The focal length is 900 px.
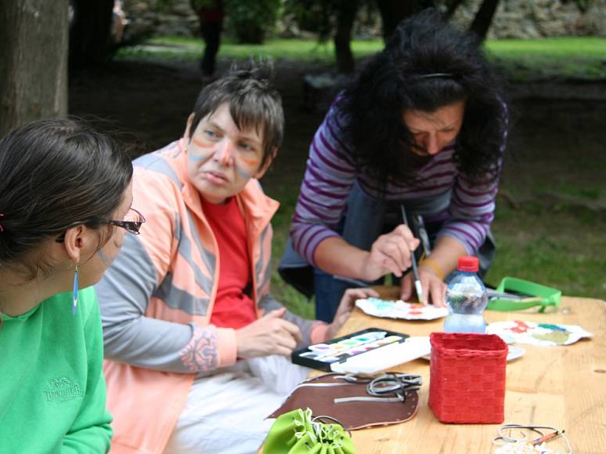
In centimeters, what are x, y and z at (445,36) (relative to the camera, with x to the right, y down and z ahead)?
(43, -57, 272)

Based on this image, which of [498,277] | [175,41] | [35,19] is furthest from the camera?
[175,41]

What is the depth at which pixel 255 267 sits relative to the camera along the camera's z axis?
2571mm

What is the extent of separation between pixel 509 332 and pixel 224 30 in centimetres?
2057

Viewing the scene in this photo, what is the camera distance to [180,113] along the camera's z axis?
10796 millimetres

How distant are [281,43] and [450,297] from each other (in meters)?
21.1

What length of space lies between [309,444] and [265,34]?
865 inches

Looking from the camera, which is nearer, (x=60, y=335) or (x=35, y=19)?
(x=60, y=335)

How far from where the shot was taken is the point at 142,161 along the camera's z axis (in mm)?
2326

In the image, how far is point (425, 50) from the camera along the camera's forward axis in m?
2.63

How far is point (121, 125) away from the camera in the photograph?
215cm

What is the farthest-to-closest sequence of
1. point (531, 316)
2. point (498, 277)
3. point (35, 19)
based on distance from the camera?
1. point (498, 277)
2. point (35, 19)
3. point (531, 316)

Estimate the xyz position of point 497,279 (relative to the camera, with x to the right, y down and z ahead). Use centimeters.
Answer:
(119, 32, 553)

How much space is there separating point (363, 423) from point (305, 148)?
7.58m

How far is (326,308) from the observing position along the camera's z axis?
3345 millimetres

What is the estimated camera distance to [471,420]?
5.81 ft

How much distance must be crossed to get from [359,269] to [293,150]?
6.48 meters

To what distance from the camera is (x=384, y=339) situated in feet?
7.37

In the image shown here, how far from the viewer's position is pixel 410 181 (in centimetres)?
300

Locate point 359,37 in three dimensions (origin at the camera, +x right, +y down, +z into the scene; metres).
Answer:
(1.44, -4.82, 22.95)

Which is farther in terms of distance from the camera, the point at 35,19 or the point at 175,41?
the point at 175,41

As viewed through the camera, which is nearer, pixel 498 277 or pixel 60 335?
pixel 60 335

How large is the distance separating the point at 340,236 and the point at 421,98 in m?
0.67
